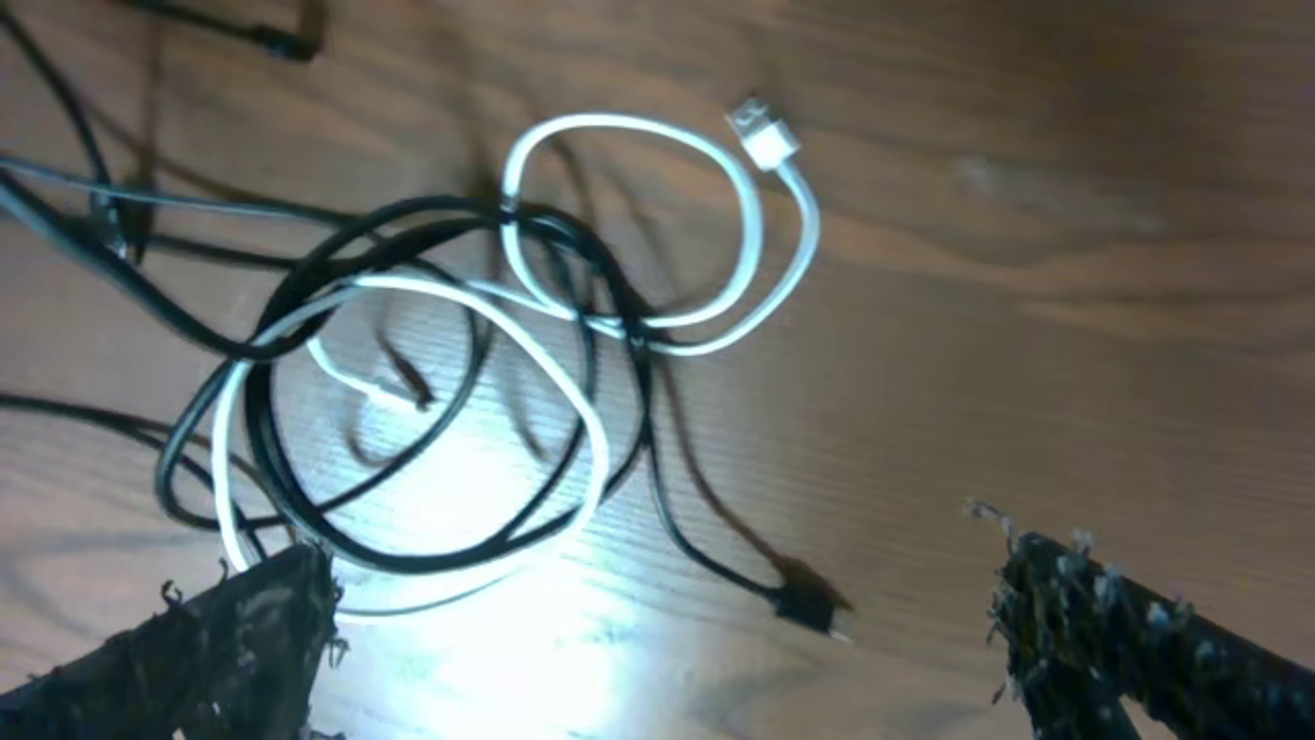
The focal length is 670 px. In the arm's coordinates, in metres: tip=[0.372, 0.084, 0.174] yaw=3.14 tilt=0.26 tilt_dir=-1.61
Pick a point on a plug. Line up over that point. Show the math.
Plug: at (769, 142)
Spot straight below the gripper: (649, 378)
Gap right in the image: about 0.045 m
Gap up in the image: about 0.092 m
Image right, in the arm's axes = (cos(yaw), sin(yaw)) = (cos(3.14), sin(3.14)) = (-1.000, 0.002)
Image up, in the arm's axes = (-sin(yaw), cos(yaw)) = (-0.002, -1.000)
Move = gap right * image right + gap up * image up = 0.045 * (-1.000, 0.002) + 0.092 * (-0.002, -1.000) = (-0.045, -0.092) m
New position = tip + move = (0.372, 0.084) + (-0.045, -0.092) = (0.327, -0.008) m
Length of the move = sqrt((-0.045)^2 + (-0.092)^2) = 0.102 m
Lined up already (within 0.02 m)? 0.102 >= 0.02, so no
